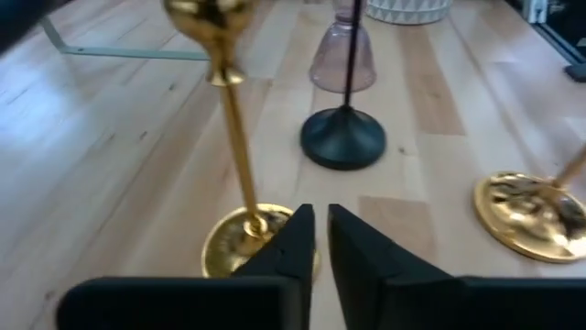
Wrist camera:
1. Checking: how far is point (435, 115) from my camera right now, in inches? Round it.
Looks like 10 in.
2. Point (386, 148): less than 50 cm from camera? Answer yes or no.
yes
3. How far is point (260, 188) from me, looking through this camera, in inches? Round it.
Looks like 8 in.
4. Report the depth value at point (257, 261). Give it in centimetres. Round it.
6 cm.
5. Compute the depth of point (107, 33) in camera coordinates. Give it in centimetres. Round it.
Around 41 cm.
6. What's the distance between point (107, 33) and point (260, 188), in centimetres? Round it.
38 cm or so.
